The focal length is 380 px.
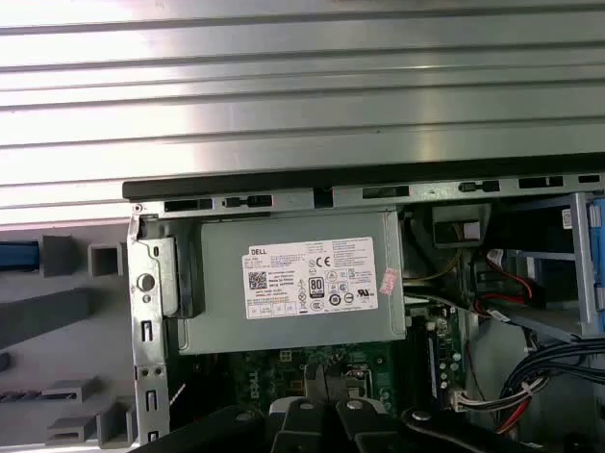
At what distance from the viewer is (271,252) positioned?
8.74 inches

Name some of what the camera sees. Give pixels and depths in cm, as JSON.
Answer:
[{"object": "box", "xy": [290, 285], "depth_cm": 22.2}]

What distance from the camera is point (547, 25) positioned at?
1.302 feet

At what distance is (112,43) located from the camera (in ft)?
1.255

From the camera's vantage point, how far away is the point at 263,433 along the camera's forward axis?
0.100 metres

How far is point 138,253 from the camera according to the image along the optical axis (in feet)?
0.680

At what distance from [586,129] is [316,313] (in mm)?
367

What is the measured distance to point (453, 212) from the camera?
229 millimetres

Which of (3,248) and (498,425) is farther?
(498,425)

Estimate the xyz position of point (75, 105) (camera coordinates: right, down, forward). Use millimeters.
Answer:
(-229, -122, 380)

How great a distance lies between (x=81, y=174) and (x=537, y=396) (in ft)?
1.673

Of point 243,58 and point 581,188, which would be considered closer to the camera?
point 581,188

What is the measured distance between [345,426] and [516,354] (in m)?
0.347

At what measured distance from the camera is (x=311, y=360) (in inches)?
14.14

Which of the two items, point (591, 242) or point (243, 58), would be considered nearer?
point (591, 242)

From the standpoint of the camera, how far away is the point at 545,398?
37.8 centimetres

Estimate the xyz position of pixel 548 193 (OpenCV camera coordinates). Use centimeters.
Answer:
(14.3, -1.9, 22.0)

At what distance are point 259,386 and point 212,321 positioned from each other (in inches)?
6.58
